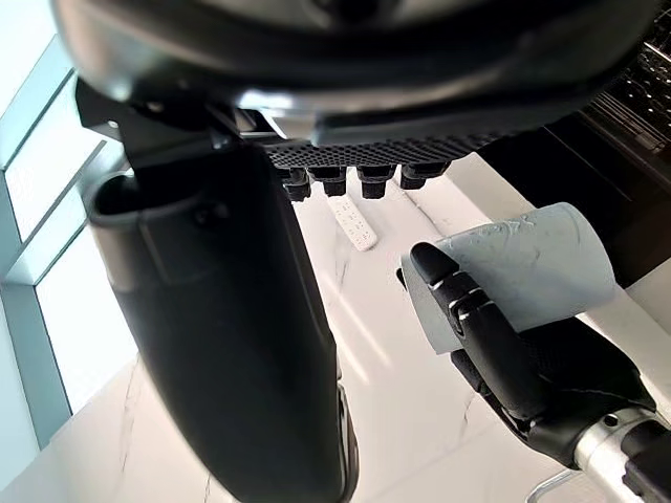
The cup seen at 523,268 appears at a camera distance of 19.6 cm.
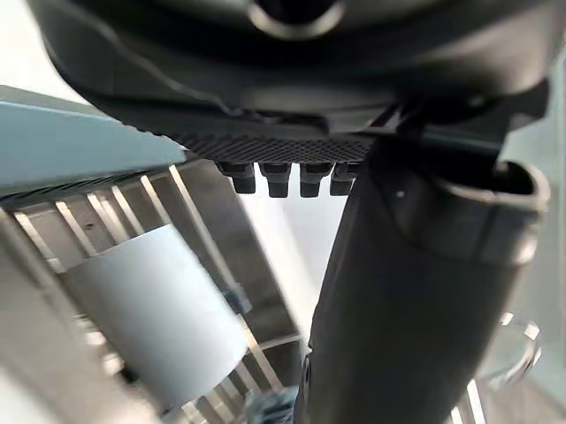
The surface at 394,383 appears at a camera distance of 5.8 cm.
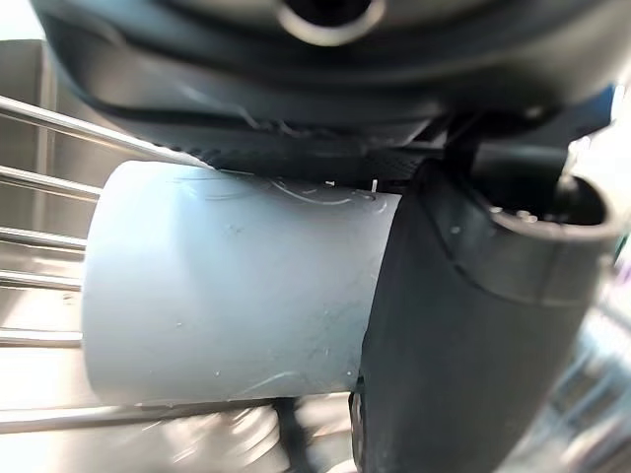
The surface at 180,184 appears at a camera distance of 8.1 cm.
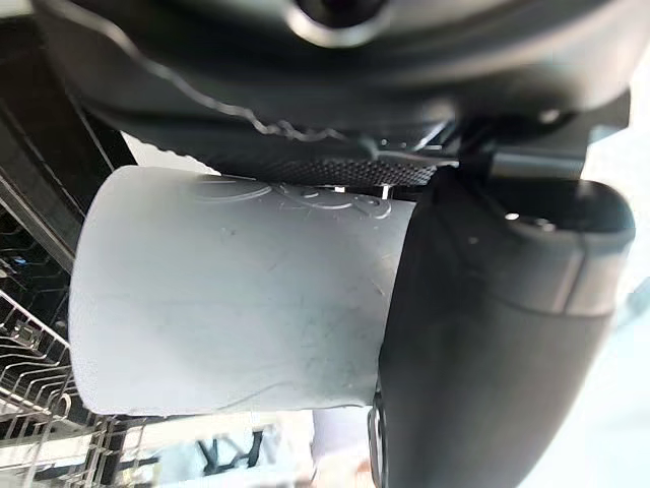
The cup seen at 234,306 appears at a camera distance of 7.5 cm.
